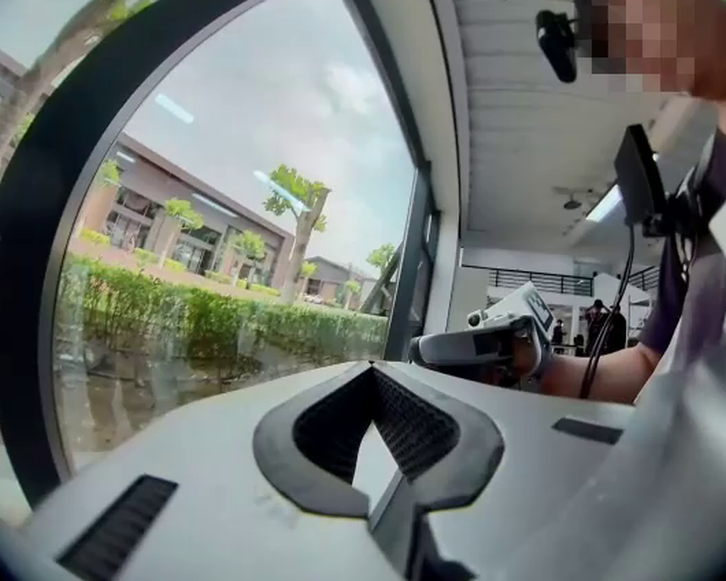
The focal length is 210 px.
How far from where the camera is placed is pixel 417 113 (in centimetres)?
102.0

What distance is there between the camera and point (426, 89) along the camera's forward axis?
0.847 metres

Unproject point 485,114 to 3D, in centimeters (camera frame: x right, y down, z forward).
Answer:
(90.2, -125.3, 103.9)

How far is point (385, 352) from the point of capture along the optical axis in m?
1.278

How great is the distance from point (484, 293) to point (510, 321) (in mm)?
1875

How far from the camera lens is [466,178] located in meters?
1.544

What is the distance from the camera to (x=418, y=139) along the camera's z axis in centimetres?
121.0

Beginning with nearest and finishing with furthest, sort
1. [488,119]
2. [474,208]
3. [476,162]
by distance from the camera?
[488,119], [476,162], [474,208]

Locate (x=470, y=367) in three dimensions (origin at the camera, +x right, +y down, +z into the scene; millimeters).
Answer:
(92, 69, 164)

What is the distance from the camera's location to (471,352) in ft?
0.518

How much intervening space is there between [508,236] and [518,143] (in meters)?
1.493

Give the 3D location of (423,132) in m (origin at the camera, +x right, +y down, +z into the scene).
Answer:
(0.428, -1.092, 1.154)

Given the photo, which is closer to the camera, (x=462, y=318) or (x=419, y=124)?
(x=419, y=124)

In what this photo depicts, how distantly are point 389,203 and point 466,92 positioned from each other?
0.870 m

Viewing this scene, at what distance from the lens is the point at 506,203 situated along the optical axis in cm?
185.2

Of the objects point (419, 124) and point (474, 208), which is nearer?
point (419, 124)

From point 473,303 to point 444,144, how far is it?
1387 millimetres

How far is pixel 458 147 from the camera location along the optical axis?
1.251m

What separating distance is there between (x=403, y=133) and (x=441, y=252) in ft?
3.858

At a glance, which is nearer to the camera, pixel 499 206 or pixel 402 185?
pixel 402 185

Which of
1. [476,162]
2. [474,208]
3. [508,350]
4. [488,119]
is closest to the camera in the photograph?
[508,350]

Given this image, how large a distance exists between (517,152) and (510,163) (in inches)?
5.27

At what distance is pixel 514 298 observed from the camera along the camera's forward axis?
20.8 centimetres
